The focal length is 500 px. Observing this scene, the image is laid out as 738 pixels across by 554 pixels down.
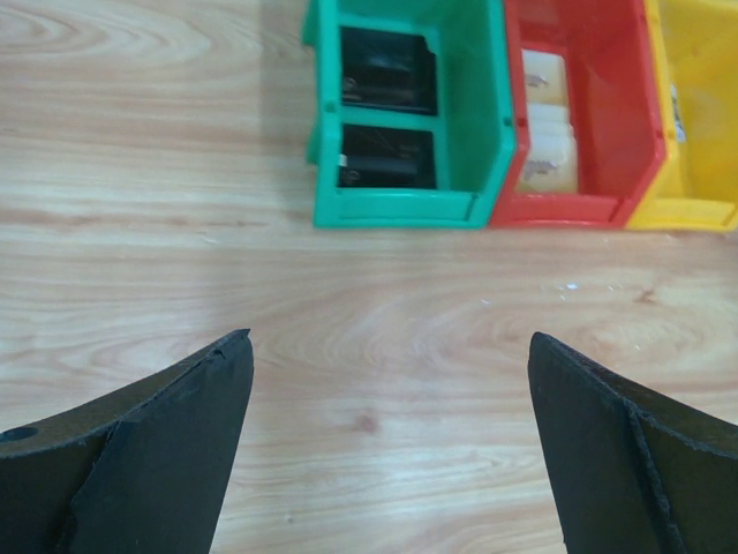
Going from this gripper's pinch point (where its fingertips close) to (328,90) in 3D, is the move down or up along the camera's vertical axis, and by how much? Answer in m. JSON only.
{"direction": "up", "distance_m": 0.123}

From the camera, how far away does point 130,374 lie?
306 mm

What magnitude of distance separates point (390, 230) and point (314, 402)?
0.13 m

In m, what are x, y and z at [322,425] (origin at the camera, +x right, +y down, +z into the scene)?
(-0.030, 0.098, 0.330)

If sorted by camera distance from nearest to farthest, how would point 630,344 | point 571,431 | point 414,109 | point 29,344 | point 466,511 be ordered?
1. point 571,431
2. point 29,344
3. point 466,511
4. point 414,109
5. point 630,344

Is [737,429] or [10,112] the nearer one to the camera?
[737,429]

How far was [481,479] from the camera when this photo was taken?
1.154ft

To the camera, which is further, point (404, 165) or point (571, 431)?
point (404, 165)

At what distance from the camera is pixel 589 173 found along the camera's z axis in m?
0.40

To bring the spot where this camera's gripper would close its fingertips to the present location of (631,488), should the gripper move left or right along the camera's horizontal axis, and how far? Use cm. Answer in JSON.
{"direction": "right", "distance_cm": 3.9}

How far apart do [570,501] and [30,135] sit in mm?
349

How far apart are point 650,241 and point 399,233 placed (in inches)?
9.09

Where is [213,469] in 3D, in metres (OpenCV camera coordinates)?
(-0.036, 0.045, 0.118)

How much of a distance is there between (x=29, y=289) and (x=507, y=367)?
0.32m

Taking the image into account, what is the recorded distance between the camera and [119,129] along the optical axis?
0.32 metres

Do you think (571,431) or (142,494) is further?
(571,431)

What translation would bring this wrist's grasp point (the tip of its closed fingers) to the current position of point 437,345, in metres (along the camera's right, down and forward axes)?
(0.043, 0.031, 0.209)

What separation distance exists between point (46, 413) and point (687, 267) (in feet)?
1.63

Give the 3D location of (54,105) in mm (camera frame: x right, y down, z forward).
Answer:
(-194, -106, 317)

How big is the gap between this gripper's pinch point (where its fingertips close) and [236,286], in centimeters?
20.2

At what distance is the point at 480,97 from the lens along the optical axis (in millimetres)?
333

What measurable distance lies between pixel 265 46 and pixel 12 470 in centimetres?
35.4

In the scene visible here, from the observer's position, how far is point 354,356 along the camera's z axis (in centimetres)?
34.2

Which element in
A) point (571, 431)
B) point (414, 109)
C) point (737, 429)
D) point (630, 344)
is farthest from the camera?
point (630, 344)

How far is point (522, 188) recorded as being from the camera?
384 mm

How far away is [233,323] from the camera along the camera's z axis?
325 mm

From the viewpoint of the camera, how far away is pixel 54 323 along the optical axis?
299 mm
